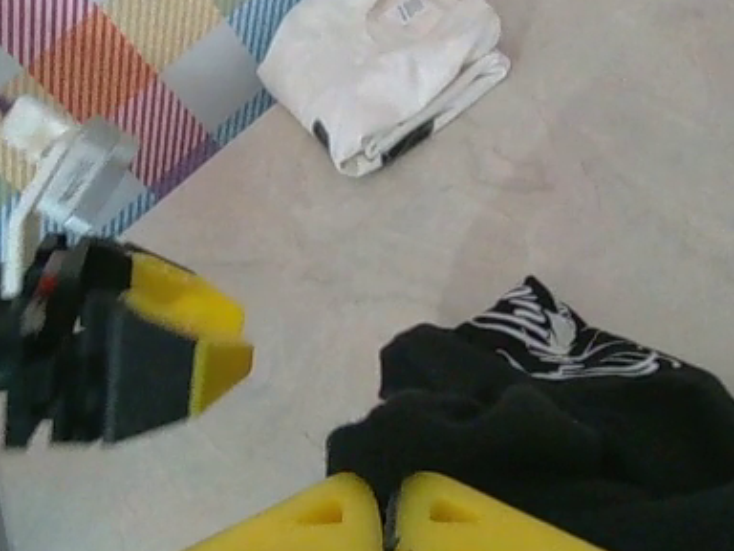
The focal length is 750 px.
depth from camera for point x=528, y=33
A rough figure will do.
62 cm
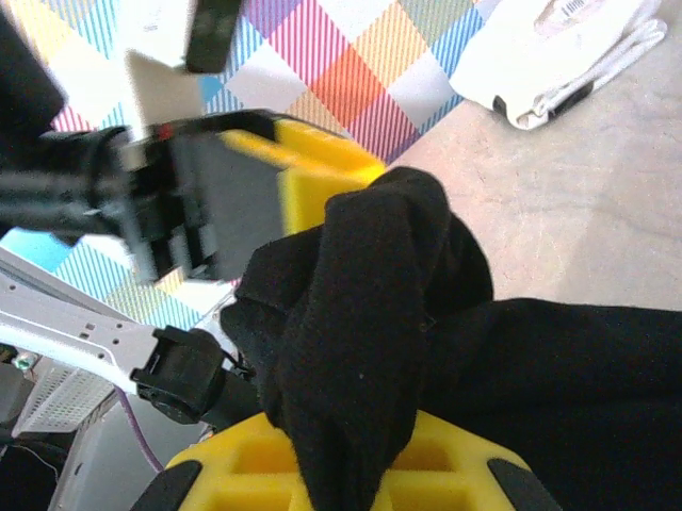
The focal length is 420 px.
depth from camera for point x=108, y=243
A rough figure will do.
69 cm
